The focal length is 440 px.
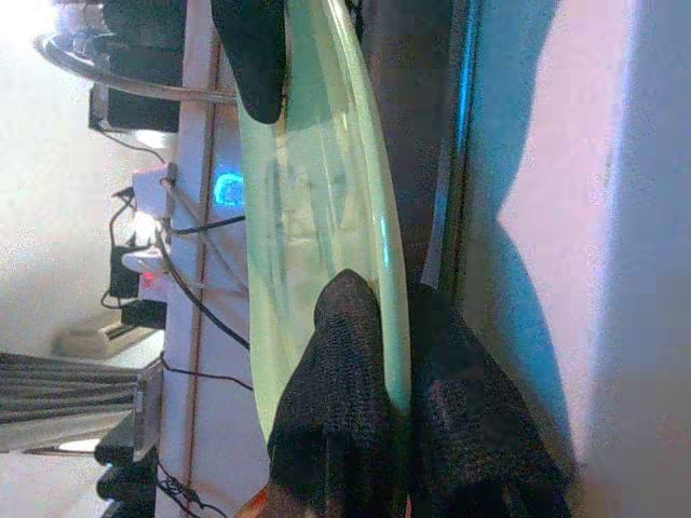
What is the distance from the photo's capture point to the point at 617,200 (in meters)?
0.08

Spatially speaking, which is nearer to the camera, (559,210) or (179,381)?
(559,210)

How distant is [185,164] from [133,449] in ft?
1.27

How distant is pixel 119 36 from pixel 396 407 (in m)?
0.71

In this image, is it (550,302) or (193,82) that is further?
(193,82)

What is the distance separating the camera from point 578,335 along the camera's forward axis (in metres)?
0.08

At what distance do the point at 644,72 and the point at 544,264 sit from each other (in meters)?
0.04

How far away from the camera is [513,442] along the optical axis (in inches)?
2.31

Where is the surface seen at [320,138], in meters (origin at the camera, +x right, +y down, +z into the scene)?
(-0.010, -0.041, 0.145)

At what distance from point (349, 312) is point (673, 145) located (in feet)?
0.23

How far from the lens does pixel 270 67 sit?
164 millimetres

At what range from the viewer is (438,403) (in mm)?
62

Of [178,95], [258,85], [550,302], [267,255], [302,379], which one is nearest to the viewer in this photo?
[302,379]

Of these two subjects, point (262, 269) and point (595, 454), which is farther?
point (262, 269)

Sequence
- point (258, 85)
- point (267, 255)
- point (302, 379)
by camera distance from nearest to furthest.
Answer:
1. point (302, 379)
2. point (258, 85)
3. point (267, 255)

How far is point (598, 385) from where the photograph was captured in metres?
0.08

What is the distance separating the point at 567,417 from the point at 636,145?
2.09 inches

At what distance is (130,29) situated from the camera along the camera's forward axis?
0.59 meters

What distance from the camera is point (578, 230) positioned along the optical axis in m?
0.09

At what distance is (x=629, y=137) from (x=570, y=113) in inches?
0.68

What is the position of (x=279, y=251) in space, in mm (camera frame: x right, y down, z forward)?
(-33, -5, 207)

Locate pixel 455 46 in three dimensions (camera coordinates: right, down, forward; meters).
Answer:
(0.038, -0.078, 0.156)

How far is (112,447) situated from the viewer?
1.944 feet
